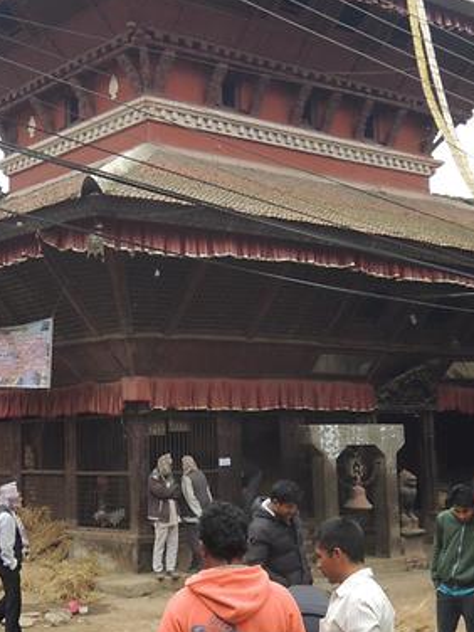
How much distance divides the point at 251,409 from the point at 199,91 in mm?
5656

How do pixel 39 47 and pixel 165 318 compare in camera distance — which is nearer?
pixel 165 318

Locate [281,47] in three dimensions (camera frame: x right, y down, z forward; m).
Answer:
(0.81, -5.01, 19.38)

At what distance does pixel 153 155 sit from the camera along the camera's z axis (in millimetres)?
16718

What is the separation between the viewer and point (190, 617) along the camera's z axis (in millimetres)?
4246

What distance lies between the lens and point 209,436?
17.6 m

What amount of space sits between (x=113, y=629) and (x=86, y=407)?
16.3 feet

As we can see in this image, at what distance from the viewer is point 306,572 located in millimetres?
8671

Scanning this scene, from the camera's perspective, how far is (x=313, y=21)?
64.0 feet

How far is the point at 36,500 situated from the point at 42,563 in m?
2.46

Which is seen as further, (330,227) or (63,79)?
(63,79)

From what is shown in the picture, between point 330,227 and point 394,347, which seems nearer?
point 330,227

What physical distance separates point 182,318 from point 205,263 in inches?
44.8

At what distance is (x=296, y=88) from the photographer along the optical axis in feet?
65.4

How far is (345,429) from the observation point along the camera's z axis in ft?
59.7

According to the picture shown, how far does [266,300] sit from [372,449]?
149 inches

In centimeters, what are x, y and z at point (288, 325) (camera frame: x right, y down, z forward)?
(87, 15, 1812)

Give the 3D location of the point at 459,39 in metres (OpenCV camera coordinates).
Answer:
(4.48, -5.61, 21.34)

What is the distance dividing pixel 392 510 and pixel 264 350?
370 cm

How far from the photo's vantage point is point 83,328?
657 inches

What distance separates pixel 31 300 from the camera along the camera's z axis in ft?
56.1
